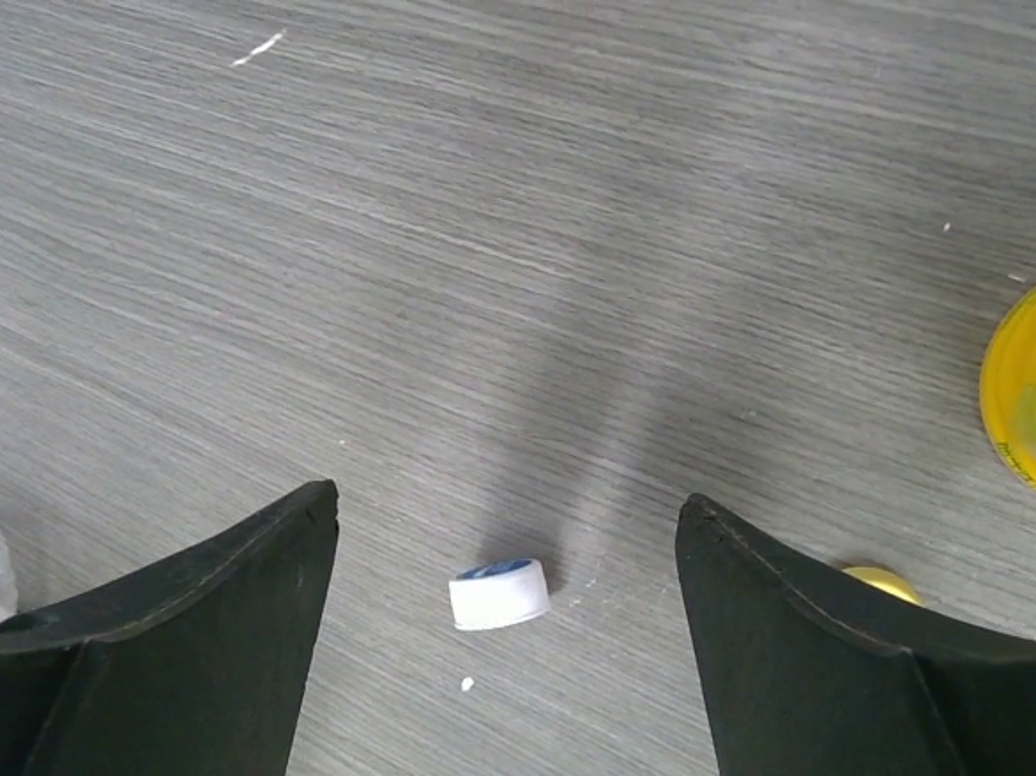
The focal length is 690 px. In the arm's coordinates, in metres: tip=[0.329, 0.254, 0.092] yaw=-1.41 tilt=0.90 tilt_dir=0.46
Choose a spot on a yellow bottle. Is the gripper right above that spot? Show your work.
Yellow bottle: at (1029, 375)
Where the gripper would land: (587, 473)
Gap right in the image ≈ 0.108 m
Gap up in the image ≈ 0.029 m
Image right, in the arm's axes = (cos(yaw), sin(yaw)) = (cos(-1.41), sin(-1.41)) = (0.160, -0.987)
Image up, in the arm's axes = (-sin(yaw), cos(yaw)) = (0.987, 0.160)
Move = gap right × image right + gap up × image up = 0.108 × (0.160, -0.987) + 0.029 × (0.987, 0.160) = (0.046, -0.102) m
Target = tip + move = (0.329, 0.254) + (0.046, -0.102) = (0.375, 0.152) m
Distance to move = √(0.046² + (-0.102)²) = 0.112 m
Lined up (within 0.02 m)? 0.112 ≥ 0.02, so no
